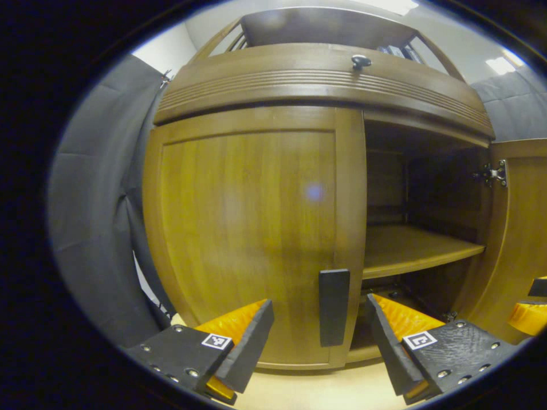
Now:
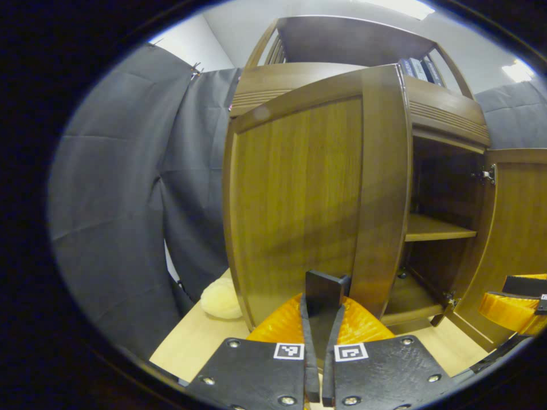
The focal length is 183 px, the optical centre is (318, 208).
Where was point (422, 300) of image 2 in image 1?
hidden
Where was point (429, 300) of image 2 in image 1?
hidden
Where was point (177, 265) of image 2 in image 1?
[152, 287]
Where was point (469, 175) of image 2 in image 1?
[472, 176]
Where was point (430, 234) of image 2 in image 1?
[428, 260]
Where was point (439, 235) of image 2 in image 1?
[440, 260]
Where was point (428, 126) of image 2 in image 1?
[418, 111]
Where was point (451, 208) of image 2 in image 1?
[448, 218]
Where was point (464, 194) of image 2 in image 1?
[465, 200]
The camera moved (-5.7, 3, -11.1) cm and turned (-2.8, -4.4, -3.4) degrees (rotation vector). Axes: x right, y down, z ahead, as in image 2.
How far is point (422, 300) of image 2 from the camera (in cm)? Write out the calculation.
Same point in image 1: hidden, so can't triangulate
Depth by eye ≈ 48.7 cm
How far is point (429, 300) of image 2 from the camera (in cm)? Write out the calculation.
Same point in image 1: hidden, so can't triangulate
Depth by eye ≈ 48.2 cm
